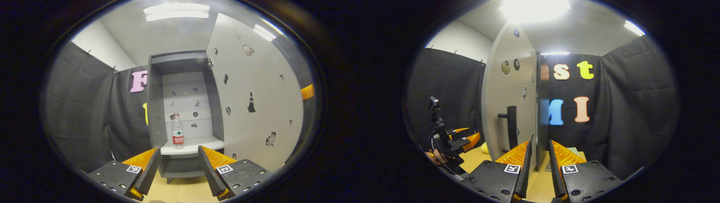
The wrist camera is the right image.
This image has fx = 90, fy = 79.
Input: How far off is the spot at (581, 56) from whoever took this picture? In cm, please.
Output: The camera is 96.3 cm from the spot at (581, 56).
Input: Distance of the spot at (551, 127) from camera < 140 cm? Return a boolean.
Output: true
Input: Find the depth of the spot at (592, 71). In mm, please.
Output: 901 mm.
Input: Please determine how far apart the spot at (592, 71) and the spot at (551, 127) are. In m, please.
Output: Close to 0.902 m.
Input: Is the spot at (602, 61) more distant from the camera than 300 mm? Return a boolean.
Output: true
